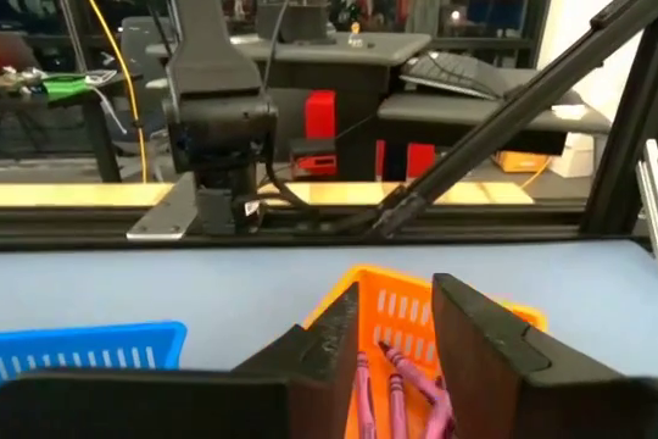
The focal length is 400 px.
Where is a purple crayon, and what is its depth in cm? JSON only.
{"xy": [408, 371], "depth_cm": 22.8}
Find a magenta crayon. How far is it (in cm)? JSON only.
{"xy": [400, 414], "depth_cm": 20.9}
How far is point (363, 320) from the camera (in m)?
0.25
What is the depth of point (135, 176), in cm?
202.8
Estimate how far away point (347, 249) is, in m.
0.35
